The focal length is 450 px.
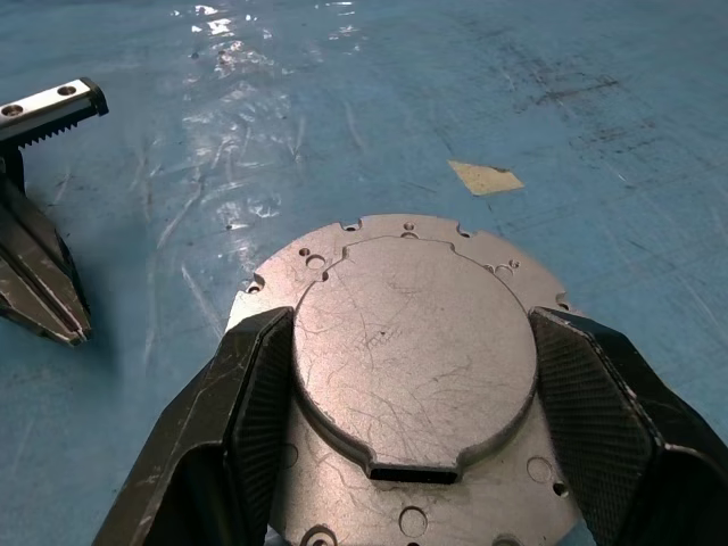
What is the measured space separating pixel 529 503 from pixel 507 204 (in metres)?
0.152

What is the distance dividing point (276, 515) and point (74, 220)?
192mm

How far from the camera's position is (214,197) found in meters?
0.216

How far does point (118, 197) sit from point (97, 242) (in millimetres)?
31

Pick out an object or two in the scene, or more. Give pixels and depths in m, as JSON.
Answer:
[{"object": "pale scrap", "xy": [482, 176], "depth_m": 0.222}]

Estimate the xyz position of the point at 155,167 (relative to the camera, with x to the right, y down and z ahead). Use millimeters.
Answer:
(-107, -56, 233)

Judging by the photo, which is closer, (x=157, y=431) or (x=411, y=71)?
(x=157, y=431)

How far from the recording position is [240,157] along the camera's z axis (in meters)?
0.236

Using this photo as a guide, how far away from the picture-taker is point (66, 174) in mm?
233

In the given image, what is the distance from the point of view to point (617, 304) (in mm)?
168

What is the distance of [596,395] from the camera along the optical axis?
0.074 m

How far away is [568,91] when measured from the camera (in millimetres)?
275

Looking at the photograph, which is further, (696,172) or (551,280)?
(696,172)

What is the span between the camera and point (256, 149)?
24.1 cm

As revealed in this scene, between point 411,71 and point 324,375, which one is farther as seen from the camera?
point 411,71

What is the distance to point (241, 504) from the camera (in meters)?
0.065

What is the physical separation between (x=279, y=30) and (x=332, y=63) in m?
0.071

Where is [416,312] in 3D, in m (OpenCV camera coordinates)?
(0.013, 0.008, 0.101)
